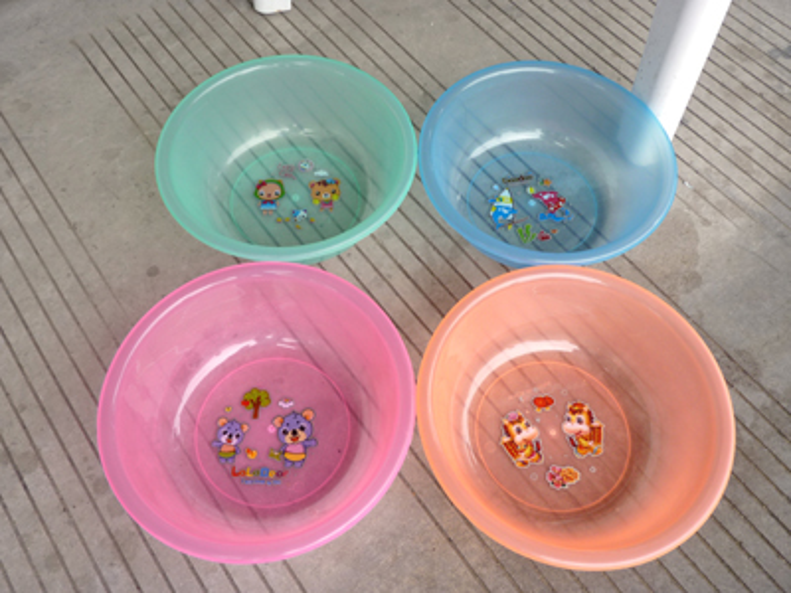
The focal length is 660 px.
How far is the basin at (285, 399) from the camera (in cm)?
72.8
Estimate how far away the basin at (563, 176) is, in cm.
88.0
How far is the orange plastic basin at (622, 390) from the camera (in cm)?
73.0
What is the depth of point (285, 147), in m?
0.824
